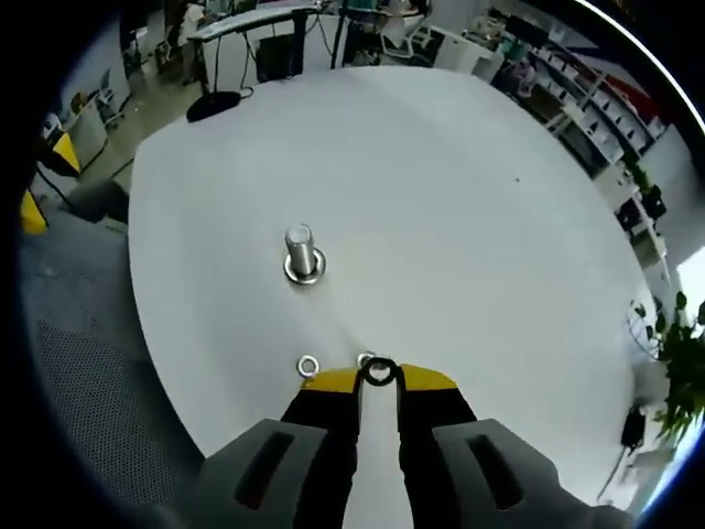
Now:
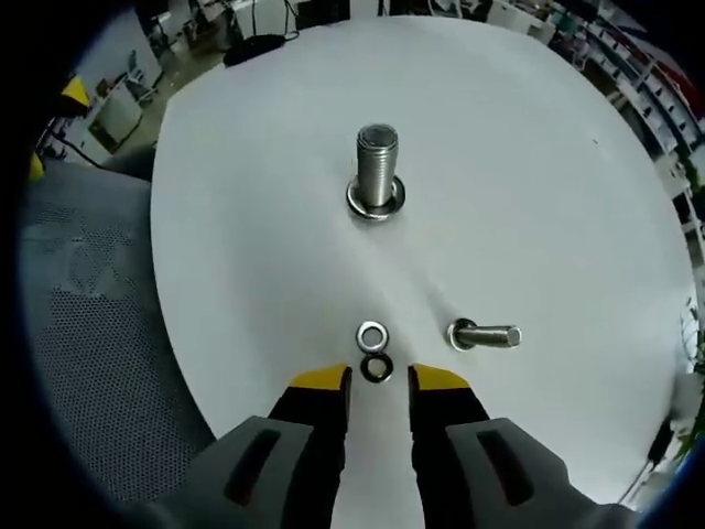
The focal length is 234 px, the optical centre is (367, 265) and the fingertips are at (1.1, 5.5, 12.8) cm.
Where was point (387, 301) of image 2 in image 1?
[317, 341]
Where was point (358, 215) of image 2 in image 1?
[292, 282]
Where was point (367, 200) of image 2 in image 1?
[298, 270]
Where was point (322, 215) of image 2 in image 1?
[267, 280]
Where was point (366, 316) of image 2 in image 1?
[304, 352]
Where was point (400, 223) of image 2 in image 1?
[326, 284]
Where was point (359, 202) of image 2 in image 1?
[293, 271]
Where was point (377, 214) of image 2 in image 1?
[307, 280]
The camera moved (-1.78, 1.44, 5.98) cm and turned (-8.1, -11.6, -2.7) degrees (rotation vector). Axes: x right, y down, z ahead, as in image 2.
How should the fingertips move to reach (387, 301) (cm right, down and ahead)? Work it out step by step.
Same point in image 1: (317, 341)
Lens distortion: too large to triangulate
Depth by eye ~ 14.2 cm
Right of the camera = (x - centre x) * depth / focal length = (387 - 367) * 14.2 / 234 = 1.2 cm
Down from the camera = (y - centre y) * depth / focal length = (301 - 265) * 14.2 / 234 = 2.2 cm
Offset = (right, down, depth) - fingertips = (1.2, 2.2, 14.2) - (1.1, 5.5, 12.8) = (0.1, -3.3, 1.4) cm
Between the fingers? no
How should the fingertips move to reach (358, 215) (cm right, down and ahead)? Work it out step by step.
Same point in image 1: (292, 282)
Lens distortion: small
Without the rotation = (292, 282) rotated by (8.1, 11.6, 2.7) degrees = (342, 246)
Shift in y = 246 - 215 = 31 px
Pixels from centre = 246 - 265 = -19 px
Depth = (focal length * move down - pixels from centre * move ahead) / shift = (234 * 1.44 - (-19) * 5.98) / 31 = (336.96 - (-113.62)) / 31 = 450.58 / 31 = 14.5 cm
Right of the camera = (x - centre x) * depth / focal length = (358 - 367) * 14.5 / 234 = -0.6 cm
Down from the camera = (y - centre y) * depth / focal length = (215 - 265) * 14.5 / 234 = -3.1 cm
Offset = (right, down, depth) - fingertips = (-0.6, -3.1, 14.5) - (1.1, 5.5, 12.8) = (-1.7, -8.6, 1.7) cm
Between the fingers? no
